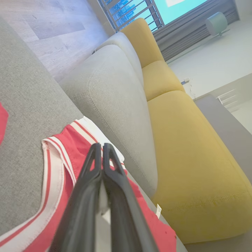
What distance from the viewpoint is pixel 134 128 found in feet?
2.294

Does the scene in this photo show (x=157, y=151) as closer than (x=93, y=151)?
No

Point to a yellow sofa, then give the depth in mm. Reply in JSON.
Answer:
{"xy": [184, 140], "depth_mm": 997}

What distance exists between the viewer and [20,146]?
0.171 m

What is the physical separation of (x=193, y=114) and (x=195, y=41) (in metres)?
2.825

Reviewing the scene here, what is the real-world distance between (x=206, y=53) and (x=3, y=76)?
3.074 m

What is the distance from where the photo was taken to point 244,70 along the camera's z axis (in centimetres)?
185.9

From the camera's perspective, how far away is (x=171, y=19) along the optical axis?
343.5 centimetres

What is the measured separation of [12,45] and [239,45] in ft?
9.310

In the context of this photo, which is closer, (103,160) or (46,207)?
(103,160)

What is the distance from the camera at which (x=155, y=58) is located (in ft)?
8.737

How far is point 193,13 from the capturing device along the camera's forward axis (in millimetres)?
3243

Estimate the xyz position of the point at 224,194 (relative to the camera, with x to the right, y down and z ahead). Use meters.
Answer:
(0.370, 0.260, 0.684)

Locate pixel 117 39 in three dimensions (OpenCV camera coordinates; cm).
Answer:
(-8.4, -82.2, 165.6)

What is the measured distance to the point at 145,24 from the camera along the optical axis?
2.554 m

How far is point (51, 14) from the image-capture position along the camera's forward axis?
1342 mm

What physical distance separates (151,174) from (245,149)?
2.464 ft

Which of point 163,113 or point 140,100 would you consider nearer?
point 140,100
